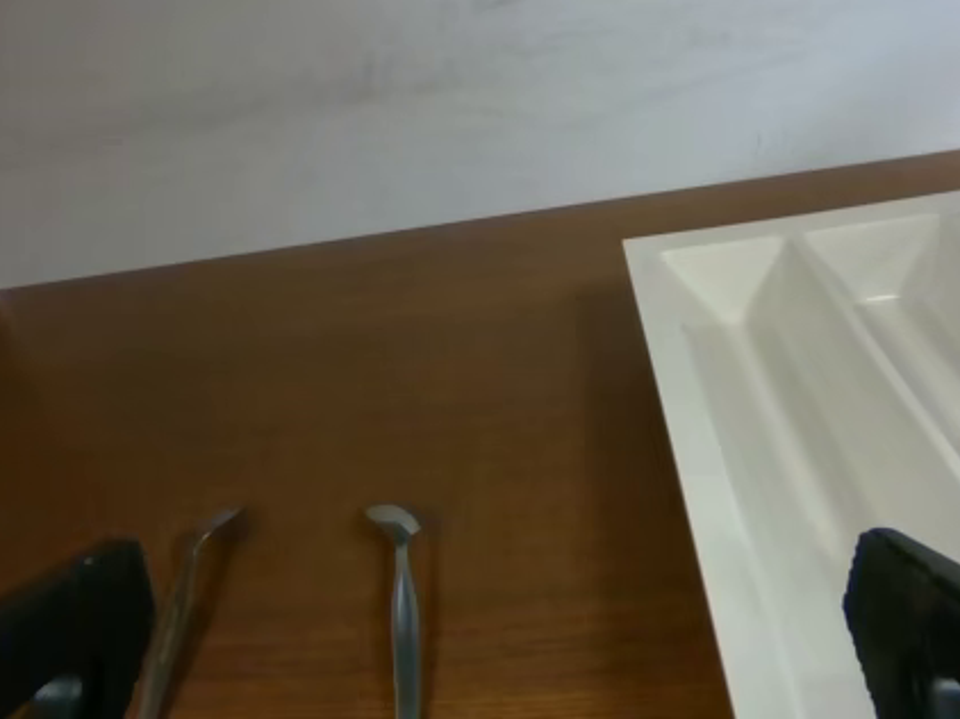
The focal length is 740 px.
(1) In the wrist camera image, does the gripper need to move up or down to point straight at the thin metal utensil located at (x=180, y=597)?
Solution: down
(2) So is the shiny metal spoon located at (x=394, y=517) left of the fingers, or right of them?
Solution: left
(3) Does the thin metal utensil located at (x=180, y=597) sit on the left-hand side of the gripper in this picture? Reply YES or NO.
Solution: YES
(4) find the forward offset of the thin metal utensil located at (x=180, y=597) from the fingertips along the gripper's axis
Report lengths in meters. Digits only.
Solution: 0.159
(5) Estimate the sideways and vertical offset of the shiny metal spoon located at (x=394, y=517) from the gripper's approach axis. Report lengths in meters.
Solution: left 0.050 / down 0.158
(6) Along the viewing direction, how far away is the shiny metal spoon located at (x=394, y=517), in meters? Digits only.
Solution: 0.333
